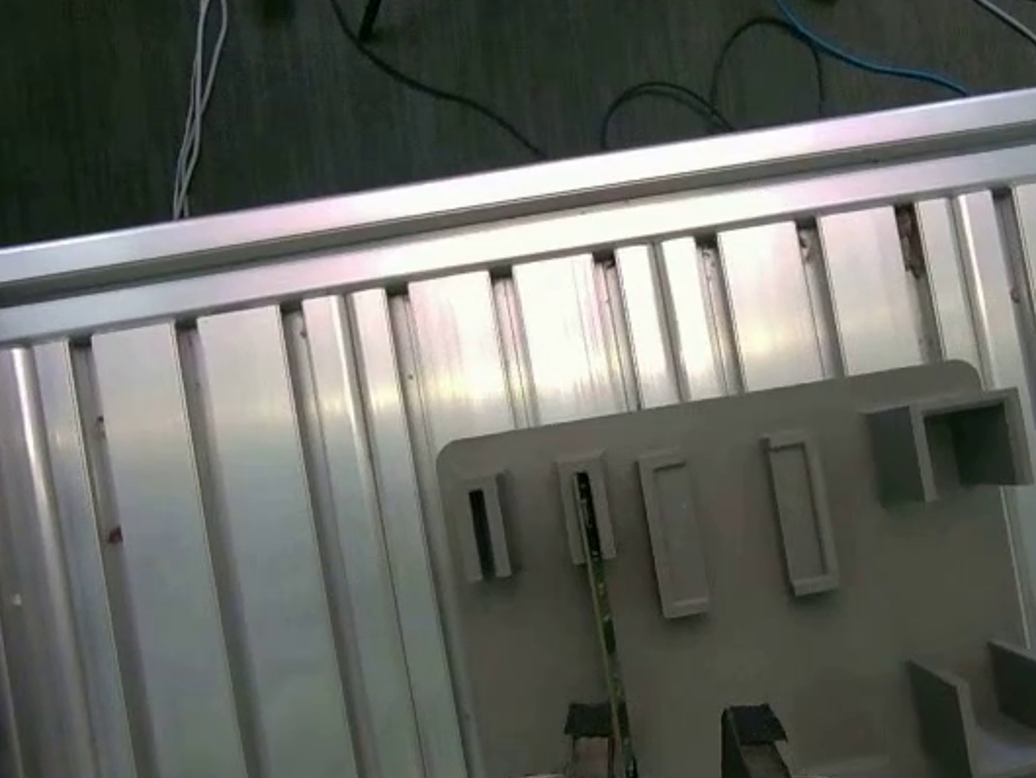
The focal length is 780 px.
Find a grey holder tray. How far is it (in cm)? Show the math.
Location: (808, 546)
Edge pixels: (459, 691), (1018, 597)
Span in the image = sqrt((1018 - 459)^2 + (691 - 597)^2) = 567 px
Actual span: about 21.3 cm
Depth = focal length * actual span / span in the image = 780 * 21.3 / 567 = 29.3 cm
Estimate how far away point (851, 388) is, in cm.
29.0
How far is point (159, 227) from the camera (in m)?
0.287
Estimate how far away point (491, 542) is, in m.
0.264
